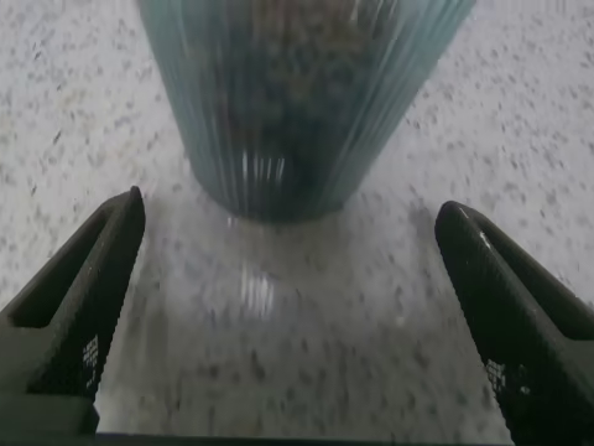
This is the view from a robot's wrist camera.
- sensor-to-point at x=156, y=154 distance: 0.15 m
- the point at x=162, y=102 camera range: 0.16 m
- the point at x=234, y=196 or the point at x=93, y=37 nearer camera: the point at x=234, y=196
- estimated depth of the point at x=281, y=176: 0.11 m
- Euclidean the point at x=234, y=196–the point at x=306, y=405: 0.07 m
